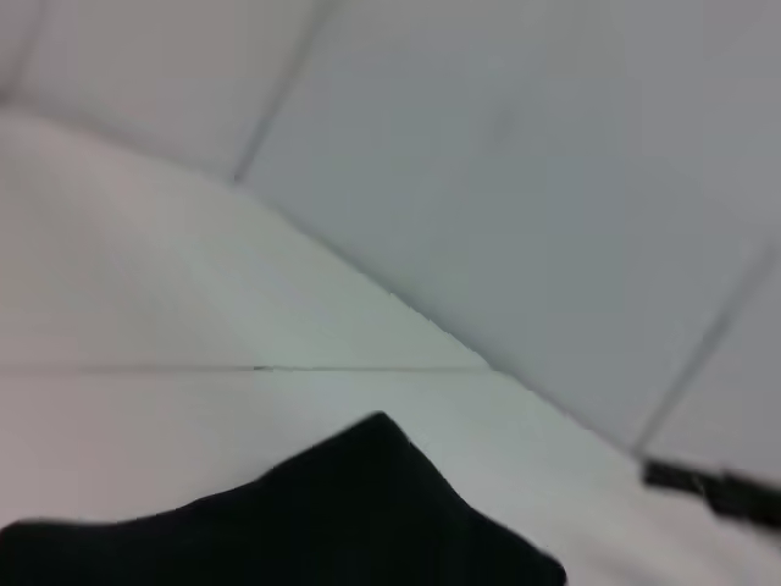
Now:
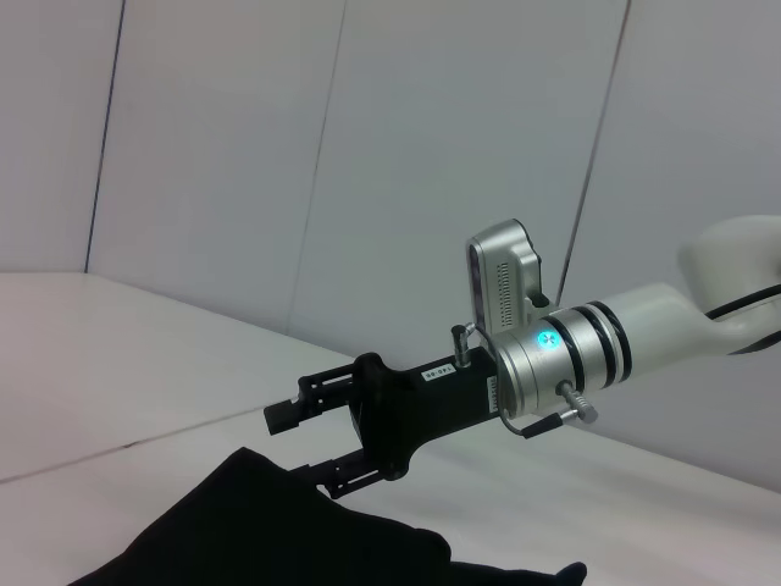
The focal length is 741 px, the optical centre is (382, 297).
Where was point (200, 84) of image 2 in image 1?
[399, 32]
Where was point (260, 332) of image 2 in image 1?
[382, 292]
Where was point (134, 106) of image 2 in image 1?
[328, 36]
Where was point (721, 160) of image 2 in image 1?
out of view
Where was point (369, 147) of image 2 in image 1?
[550, 141]
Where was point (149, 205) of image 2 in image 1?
[312, 136]
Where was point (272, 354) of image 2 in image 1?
[391, 318]
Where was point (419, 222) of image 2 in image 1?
[577, 233]
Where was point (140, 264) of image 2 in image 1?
[286, 190]
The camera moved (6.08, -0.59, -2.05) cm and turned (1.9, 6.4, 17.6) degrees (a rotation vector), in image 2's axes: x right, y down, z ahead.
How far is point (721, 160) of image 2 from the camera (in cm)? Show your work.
Same point in image 1: out of view, so can't triangulate
Depth by eye ≈ 83.8 cm
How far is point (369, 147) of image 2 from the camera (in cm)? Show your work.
Same point in image 1: (550, 141)
Lens distortion: small
Without the rotation = (550, 141) rotated by (-1.9, -6.4, -17.6) degrees = (415, 138)
Parallax in x = 415 − 369 = 46 px
Pixels from centre = 415 − 382 = 33 px
Depth = (focal length × move right − pixels from centre × move ahead) / parallax = (741 × 6.08 − 33 × (-2.05)) / 46 = (4505.28 − (-67.65)) / 46 = 4572.93 / 46 = 99.4 cm
